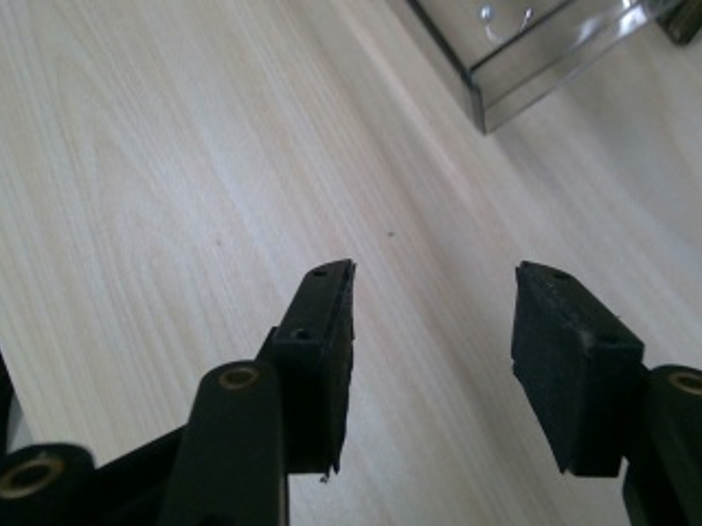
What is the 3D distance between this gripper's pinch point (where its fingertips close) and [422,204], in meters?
0.060

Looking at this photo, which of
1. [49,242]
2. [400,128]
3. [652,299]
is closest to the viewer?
[652,299]

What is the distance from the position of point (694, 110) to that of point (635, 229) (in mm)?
45

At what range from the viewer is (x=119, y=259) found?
0.185 meters

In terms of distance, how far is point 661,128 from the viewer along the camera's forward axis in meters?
0.151

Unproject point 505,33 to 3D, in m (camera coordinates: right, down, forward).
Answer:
(0.055, -0.082, 0.166)

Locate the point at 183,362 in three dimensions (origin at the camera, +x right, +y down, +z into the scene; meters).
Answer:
(-0.059, 0.036, 0.175)

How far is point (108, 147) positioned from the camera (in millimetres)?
193

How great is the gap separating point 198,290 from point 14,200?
0.088m

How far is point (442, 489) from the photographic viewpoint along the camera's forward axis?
152mm

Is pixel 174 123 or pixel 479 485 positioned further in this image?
pixel 174 123

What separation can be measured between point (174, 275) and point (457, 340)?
105mm

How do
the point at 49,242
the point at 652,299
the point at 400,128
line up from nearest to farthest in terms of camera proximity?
the point at 652,299 < the point at 400,128 < the point at 49,242

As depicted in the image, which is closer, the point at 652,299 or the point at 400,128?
the point at 652,299

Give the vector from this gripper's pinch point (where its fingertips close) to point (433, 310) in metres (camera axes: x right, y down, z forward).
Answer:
(0.010, 0.009, 0.048)

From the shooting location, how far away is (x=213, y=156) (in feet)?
0.602

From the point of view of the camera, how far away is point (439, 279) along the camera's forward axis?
160 mm

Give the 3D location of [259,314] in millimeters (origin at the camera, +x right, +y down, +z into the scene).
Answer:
(-32, 18, 171)

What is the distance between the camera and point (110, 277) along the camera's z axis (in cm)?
18.5

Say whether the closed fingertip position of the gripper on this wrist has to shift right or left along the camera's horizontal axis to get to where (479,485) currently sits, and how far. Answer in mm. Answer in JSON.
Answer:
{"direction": "right", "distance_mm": 24}

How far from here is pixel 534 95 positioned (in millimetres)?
161

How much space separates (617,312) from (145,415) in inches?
6.51

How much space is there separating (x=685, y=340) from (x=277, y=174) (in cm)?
14.8

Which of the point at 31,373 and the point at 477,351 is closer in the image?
the point at 477,351

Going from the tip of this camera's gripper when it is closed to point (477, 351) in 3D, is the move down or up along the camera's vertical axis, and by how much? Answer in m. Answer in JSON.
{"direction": "down", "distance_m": 0.023}

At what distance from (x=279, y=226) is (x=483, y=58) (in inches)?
3.74

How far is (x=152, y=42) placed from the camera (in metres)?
0.196
